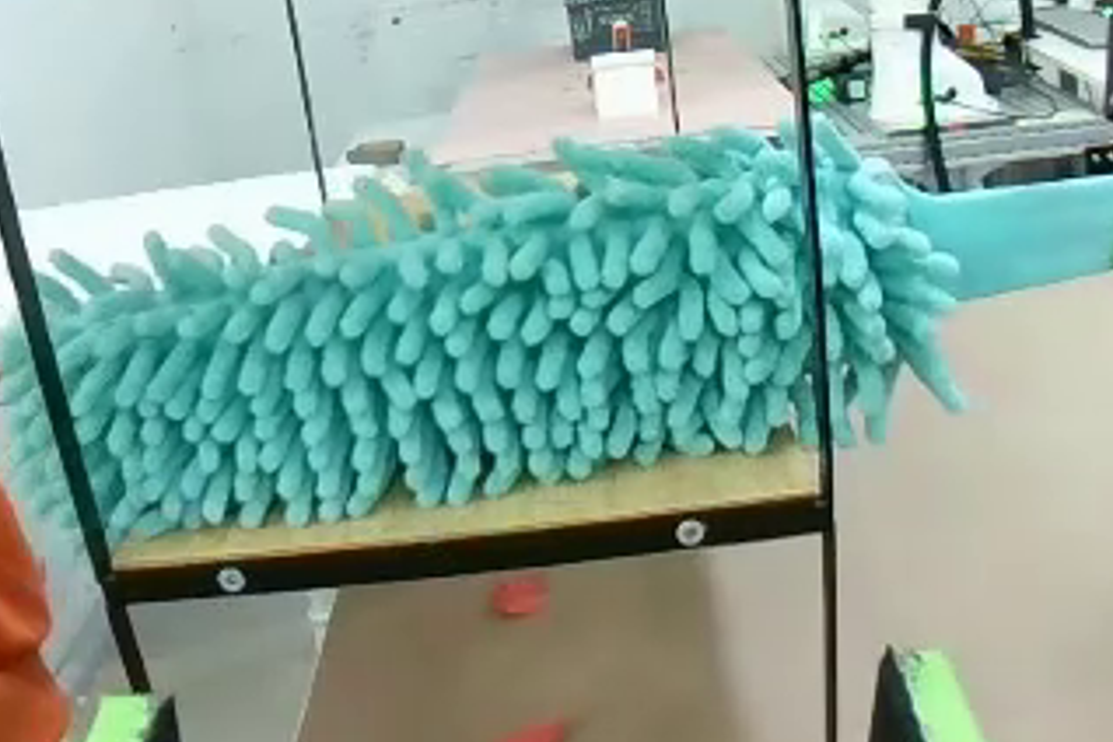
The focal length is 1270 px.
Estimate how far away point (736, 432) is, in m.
0.344
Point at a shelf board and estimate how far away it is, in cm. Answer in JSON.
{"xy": [628, 512], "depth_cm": 33.1}
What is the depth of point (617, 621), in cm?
56.4
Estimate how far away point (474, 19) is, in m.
3.451
